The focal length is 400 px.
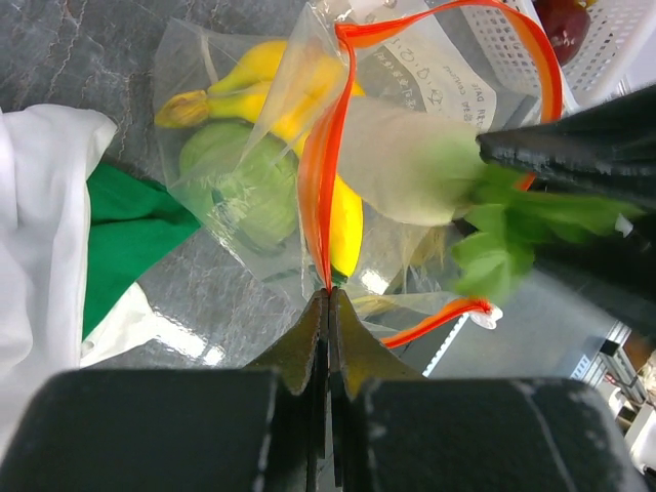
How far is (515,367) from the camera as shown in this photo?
639 millimetres

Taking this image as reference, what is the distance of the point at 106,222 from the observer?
29.1 centimetres

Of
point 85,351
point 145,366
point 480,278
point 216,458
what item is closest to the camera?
point 216,458

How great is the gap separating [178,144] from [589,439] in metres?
0.333

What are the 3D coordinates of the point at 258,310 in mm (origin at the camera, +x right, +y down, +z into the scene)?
(-74, 61, 394)

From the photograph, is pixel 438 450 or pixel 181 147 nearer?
pixel 438 450

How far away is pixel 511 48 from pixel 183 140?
1.115ft

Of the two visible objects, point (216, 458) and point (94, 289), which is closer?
point (216, 458)

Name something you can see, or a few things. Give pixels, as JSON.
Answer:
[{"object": "round green vegetable", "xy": [245, 191]}, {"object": "red-orange zipper", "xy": [319, 173]}]

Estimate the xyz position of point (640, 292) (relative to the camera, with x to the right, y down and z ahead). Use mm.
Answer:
(104, 15, 135)

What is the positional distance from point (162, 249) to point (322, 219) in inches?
8.90

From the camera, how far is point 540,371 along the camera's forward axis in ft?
2.226

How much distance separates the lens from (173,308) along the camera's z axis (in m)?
0.352

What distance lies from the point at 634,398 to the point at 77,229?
1061 millimetres

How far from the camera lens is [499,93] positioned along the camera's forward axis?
492 millimetres

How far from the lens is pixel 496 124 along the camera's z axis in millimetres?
501

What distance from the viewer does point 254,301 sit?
390mm

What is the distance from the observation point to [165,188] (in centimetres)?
32.6
